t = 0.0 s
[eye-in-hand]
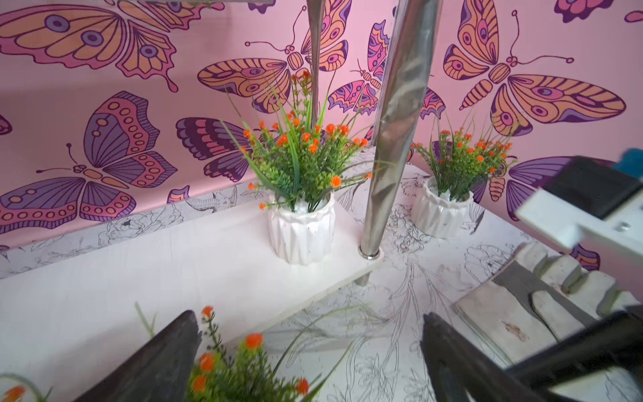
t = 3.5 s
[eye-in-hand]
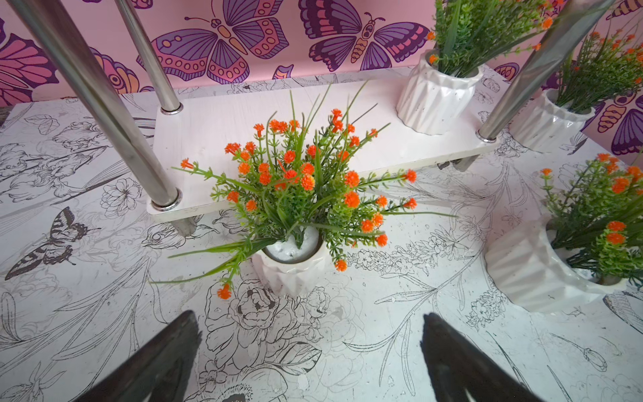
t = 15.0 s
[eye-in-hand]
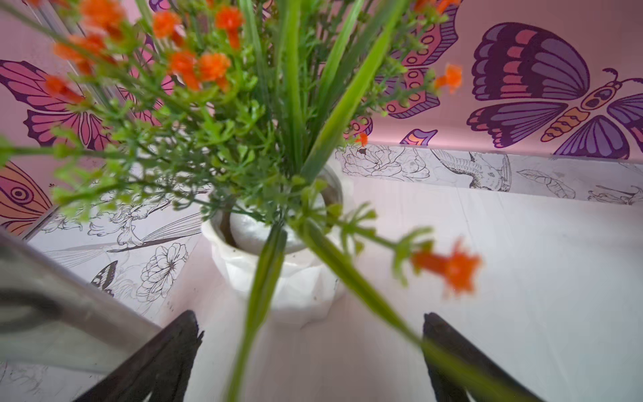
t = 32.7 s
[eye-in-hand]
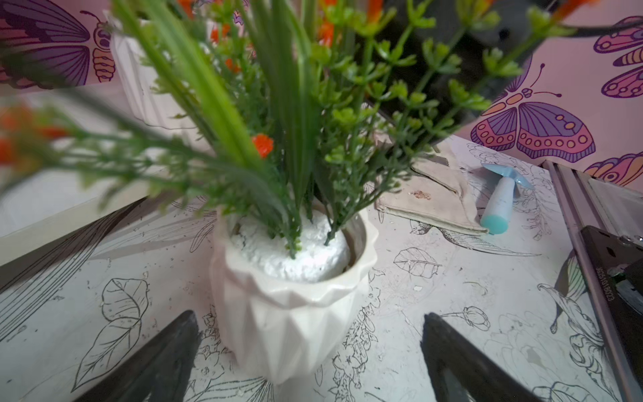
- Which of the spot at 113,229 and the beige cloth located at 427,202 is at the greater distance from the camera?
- the beige cloth located at 427,202
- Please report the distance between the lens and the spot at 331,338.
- 111 millimetres
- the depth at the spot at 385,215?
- 269 millimetres
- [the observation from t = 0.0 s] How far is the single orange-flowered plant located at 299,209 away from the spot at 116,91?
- 396 millimetres
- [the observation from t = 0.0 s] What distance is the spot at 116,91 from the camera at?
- 393 millimetres
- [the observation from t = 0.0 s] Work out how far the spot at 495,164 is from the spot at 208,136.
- 549 millimetres
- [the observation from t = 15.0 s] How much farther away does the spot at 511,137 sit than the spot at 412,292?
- 214 millimetres
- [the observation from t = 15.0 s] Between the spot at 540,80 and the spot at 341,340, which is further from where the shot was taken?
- the spot at 540,80
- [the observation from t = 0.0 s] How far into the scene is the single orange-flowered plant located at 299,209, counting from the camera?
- 268 millimetres
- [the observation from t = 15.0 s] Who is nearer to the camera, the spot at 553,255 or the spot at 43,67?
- the spot at 553,255
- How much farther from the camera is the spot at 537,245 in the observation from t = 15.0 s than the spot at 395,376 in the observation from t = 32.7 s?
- 31 millimetres
